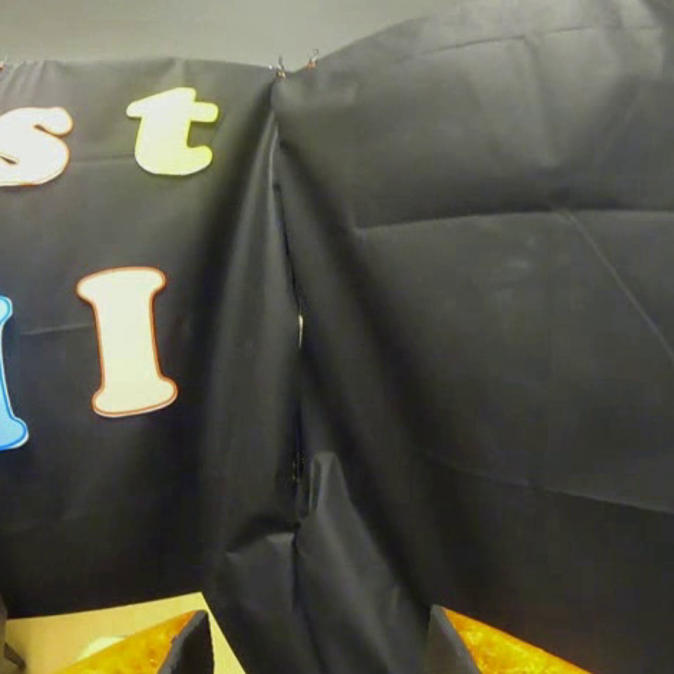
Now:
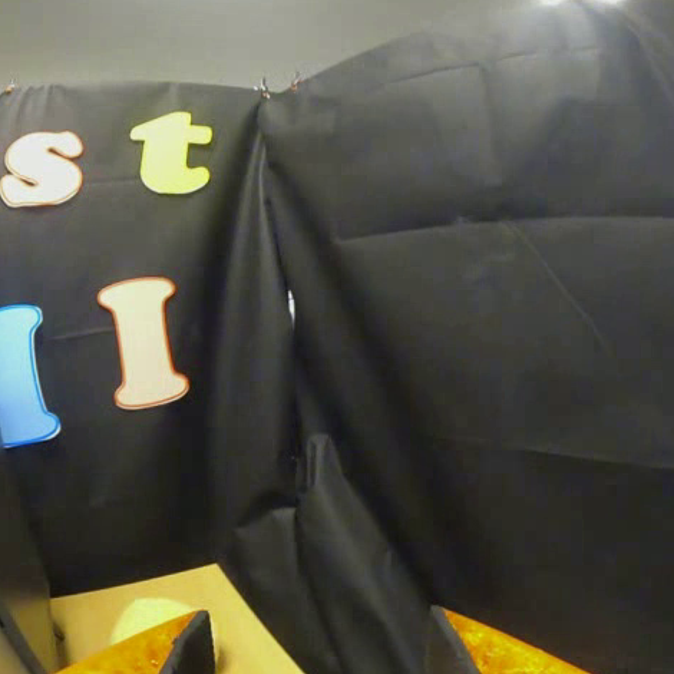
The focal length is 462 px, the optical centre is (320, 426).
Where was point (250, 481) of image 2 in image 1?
[243, 501]
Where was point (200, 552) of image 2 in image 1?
[182, 578]
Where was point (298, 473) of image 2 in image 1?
[299, 496]
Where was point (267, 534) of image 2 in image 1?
[260, 560]
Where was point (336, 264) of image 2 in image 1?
[353, 256]
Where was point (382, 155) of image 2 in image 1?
[410, 131]
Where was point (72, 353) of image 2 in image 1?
[46, 351]
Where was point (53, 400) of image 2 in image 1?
[22, 404]
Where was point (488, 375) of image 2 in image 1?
[531, 396]
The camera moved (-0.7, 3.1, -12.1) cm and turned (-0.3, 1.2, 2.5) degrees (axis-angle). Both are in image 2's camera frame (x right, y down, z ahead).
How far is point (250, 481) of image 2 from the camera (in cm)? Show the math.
Match in image 1: (243, 501)
Lens distortion: too large to triangulate
Estimated depth ≈ 97.6 cm
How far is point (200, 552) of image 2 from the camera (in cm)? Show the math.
Match in image 1: (182, 578)
Lens distortion: too large to triangulate
Estimated depth ≈ 99.9 cm
